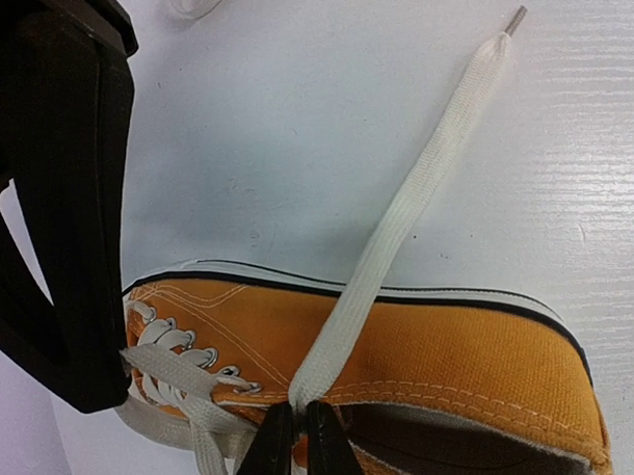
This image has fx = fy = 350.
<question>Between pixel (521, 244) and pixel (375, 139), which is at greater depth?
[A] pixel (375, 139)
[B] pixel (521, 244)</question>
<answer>[A] pixel (375, 139)</answer>
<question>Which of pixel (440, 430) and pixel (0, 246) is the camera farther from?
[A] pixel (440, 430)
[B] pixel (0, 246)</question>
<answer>[A] pixel (440, 430)</answer>
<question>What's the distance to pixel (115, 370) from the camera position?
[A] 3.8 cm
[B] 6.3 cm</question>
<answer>[B] 6.3 cm</answer>
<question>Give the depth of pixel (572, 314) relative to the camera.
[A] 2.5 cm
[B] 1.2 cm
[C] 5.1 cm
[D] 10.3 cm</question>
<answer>[D] 10.3 cm</answer>
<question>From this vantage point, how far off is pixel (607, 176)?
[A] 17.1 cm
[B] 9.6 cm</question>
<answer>[B] 9.6 cm</answer>
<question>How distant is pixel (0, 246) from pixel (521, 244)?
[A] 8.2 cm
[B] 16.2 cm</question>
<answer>[B] 16.2 cm</answer>
